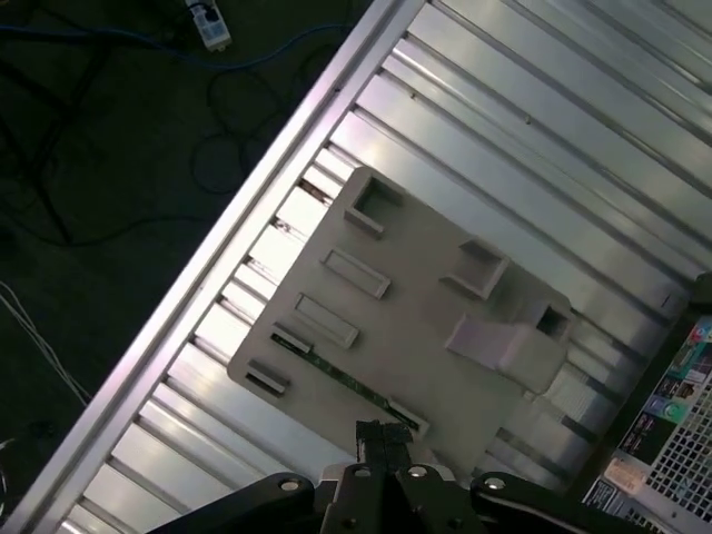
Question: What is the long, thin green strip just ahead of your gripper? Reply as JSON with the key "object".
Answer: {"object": "RAM stick"}

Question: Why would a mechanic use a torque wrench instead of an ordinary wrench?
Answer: A torque wrench lets them tighten a bolt to a specific, controlled torque.

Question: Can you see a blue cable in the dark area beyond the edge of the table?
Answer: Yes, there is one.

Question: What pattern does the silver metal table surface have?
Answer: It has long, straight parallel grooves running across it.

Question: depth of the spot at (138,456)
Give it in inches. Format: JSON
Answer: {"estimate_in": 14.2}

